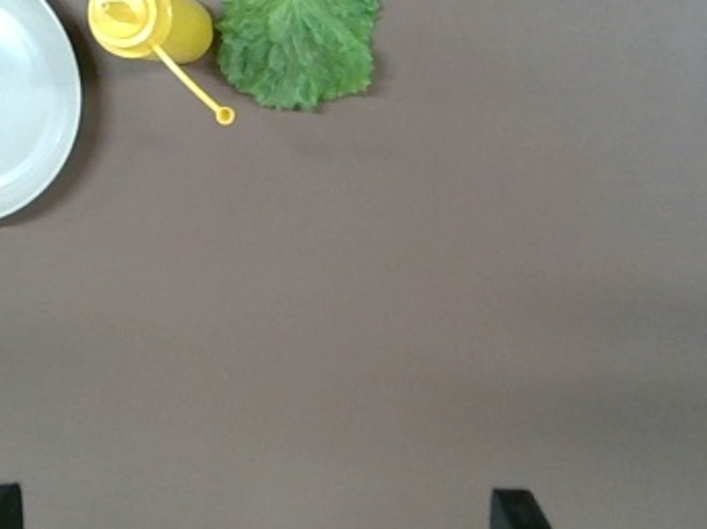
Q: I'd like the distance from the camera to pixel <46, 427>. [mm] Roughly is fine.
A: 642 mm
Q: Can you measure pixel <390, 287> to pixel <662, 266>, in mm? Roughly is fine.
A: 202 mm
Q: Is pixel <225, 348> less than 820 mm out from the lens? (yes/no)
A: yes
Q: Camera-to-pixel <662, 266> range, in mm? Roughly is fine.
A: 603 mm
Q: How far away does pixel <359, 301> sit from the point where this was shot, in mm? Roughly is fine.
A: 614 mm
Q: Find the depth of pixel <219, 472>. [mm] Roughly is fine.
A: 649 mm
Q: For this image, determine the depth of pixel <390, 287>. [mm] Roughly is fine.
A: 611 mm
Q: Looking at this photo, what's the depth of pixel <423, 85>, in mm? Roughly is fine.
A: 575 mm
